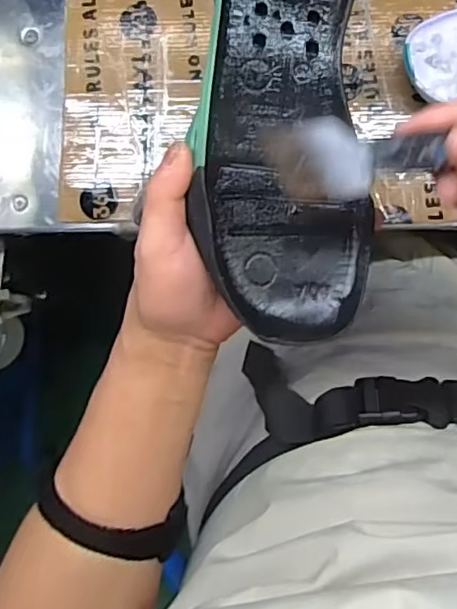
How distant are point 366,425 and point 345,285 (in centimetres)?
9.4

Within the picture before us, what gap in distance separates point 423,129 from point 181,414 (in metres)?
0.234

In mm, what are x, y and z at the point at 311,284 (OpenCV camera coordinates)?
(50, -14, 330)

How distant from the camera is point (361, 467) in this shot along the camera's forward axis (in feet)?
1.127

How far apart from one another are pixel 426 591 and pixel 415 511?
0.268 feet

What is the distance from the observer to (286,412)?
40.7 centimetres

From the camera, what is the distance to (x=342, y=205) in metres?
0.324

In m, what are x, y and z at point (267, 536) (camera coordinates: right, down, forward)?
(0.024, 0.112, 0.326)

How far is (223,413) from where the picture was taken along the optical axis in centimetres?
55.5

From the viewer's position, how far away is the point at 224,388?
1.839 feet

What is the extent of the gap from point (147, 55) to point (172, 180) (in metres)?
0.243

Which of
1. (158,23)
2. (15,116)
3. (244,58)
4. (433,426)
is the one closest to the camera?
(244,58)

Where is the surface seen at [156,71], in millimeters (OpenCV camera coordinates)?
(-66, -213, 484)

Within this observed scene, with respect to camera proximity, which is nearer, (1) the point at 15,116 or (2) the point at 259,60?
(2) the point at 259,60

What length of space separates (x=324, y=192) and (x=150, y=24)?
0.324m

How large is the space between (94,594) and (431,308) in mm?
300

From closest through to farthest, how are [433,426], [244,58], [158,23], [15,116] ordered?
[244,58], [433,426], [158,23], [15,116]

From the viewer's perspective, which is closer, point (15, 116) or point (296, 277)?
point (296, 277)

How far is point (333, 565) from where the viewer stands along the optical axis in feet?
0.912

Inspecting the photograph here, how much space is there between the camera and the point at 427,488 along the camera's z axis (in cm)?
31.7

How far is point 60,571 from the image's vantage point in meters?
0.386

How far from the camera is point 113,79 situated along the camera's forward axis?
49.1 cm
